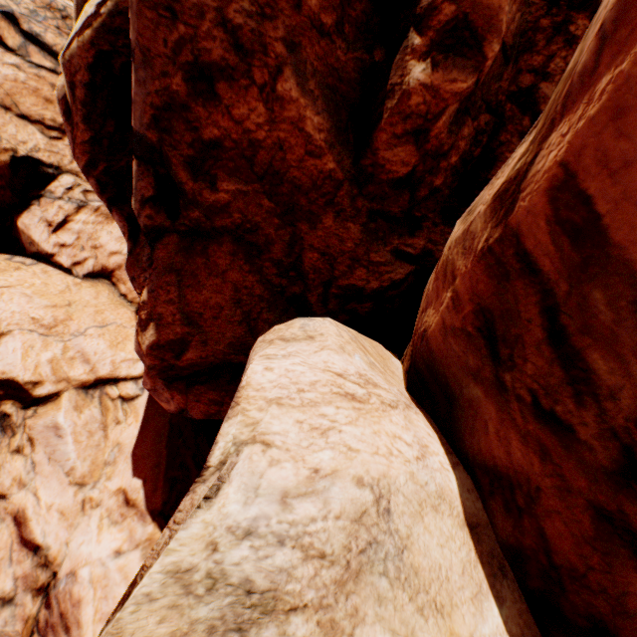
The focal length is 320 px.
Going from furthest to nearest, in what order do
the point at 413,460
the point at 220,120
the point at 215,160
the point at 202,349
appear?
the point at 202,349 → the point at 215,160 → the point at 220,120 → the point at 413,460

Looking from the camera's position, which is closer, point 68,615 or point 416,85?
point 416,85

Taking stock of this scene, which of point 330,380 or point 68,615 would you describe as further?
point 68,615

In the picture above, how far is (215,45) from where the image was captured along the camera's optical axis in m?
3.59

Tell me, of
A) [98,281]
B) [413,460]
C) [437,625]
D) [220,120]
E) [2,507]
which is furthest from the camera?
[98,281]

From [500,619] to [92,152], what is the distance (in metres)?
10.2

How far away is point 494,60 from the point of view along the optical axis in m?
4.33

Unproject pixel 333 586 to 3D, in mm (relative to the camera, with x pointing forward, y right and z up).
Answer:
(1859, 90, -1566)

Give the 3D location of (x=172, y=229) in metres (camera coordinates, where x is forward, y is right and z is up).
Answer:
(5.34, -2.44, 1.49)

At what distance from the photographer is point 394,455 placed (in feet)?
9.07

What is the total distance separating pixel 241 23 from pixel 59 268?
18.3 metres

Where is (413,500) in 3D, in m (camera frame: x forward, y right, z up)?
(2.55, 0.76, -1.46)

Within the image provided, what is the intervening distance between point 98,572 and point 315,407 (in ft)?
32.0

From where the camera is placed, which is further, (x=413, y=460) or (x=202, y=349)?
(x=202, y=349)

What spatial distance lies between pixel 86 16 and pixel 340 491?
26.3ft

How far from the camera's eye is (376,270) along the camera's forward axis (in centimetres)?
570

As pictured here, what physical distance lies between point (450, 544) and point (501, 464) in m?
0.87

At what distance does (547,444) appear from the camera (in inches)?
99.0

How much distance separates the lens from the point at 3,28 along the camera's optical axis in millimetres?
17391

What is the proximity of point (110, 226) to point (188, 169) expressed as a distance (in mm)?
15704

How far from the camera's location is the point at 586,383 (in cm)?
222

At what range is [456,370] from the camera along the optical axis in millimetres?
3391

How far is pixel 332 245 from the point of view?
18.0ft
